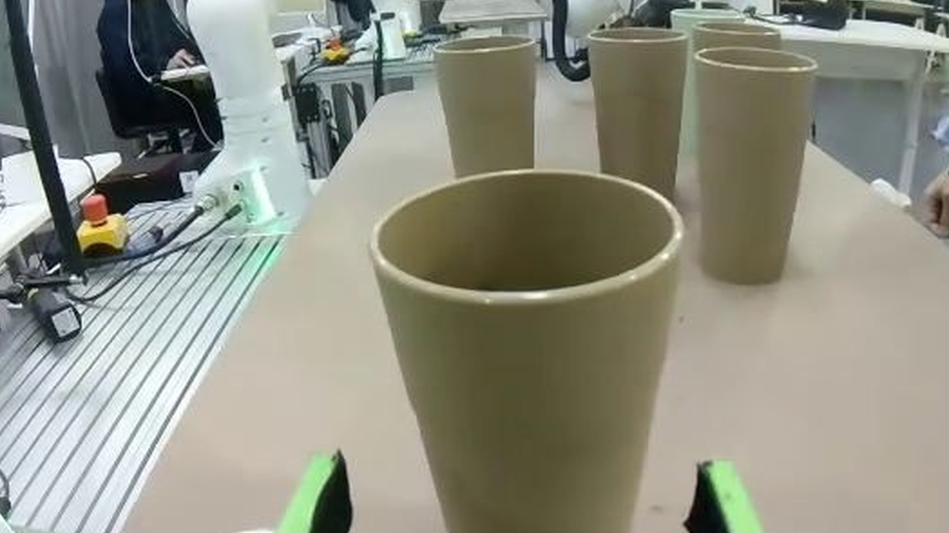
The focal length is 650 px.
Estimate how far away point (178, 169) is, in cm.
230.2
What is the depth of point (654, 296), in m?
0.16
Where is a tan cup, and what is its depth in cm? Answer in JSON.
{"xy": [488, 251], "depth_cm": 22.7}
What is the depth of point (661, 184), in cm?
55.3
